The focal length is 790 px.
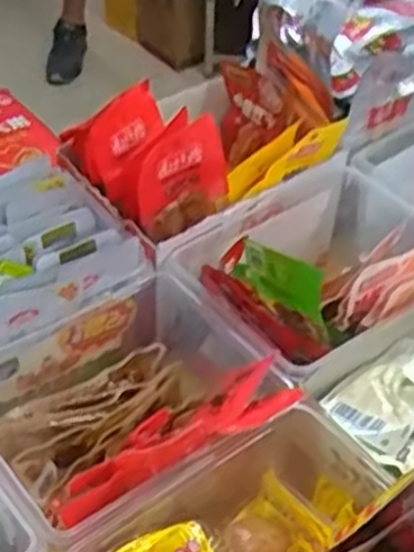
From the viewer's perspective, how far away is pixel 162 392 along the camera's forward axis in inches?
23.68

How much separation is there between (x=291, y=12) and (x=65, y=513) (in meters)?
0.470

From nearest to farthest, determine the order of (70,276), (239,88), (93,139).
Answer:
(70,276)
(93,139)
(239,88)

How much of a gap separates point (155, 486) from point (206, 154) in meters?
0.263

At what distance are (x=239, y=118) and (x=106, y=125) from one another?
6.83 inches

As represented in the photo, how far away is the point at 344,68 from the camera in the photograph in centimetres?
73.1

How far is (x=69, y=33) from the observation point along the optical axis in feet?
8.051

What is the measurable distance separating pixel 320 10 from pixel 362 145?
0.376 feet

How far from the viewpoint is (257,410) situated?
50.1 centimetres

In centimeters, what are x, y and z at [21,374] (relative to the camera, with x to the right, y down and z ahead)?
(-14.2, 7.5, 59.6)

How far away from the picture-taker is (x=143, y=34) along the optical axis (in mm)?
2547

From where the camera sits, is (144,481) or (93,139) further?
(93,139)

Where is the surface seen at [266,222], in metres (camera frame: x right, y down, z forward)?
(0.048, -0.043, 0.683)

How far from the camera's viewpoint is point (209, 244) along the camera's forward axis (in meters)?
0.646

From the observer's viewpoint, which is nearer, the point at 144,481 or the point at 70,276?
the point at 144,481

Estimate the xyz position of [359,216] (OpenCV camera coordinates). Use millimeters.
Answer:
(137, -51, 757)

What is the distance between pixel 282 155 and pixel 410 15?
222mm

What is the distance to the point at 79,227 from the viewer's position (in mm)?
640

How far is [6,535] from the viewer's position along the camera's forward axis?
19.03 inches

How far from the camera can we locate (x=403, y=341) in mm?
578

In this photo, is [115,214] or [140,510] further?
[115,214]

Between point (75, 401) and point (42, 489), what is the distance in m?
0.074

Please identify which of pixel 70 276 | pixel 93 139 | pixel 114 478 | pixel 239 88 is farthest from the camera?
pixel 239 88
